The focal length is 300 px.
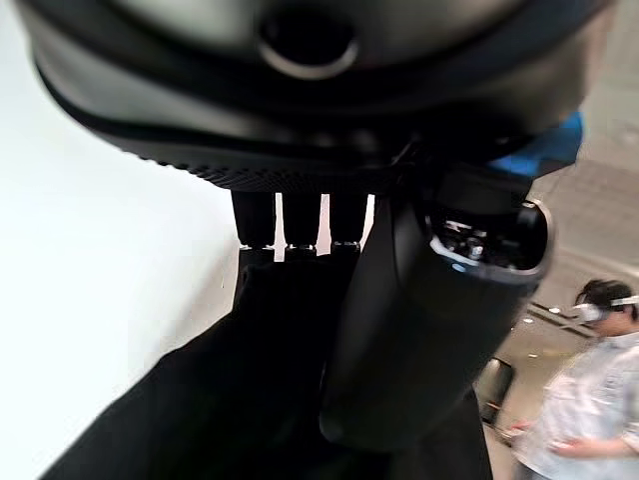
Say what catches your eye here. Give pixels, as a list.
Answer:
- dark cloth (230,399)
- headset (587,313)

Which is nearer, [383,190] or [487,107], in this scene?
[487,107]

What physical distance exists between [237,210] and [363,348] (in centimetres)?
8.9

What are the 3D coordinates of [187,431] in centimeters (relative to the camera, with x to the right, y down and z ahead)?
(-4.4, 5.4, 9.2)

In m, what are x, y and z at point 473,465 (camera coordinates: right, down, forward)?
(0.045, 0.070, 0.098)

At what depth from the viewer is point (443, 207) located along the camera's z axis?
2.42 inches

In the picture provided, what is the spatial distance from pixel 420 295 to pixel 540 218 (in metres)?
0.031

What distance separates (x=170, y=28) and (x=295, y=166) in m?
0.029

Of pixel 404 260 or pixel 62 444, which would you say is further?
pixel 62 444

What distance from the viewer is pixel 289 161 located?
0.200ft

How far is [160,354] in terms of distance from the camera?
258 mm

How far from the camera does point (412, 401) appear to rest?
7.8 centimetres

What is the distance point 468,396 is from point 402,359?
0.045 metres

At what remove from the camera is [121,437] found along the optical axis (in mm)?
91

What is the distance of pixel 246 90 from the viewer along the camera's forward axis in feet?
0.157

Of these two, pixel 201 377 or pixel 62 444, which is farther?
pixel 62 444

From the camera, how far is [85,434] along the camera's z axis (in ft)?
0.319

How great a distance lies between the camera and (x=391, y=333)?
0.224ft
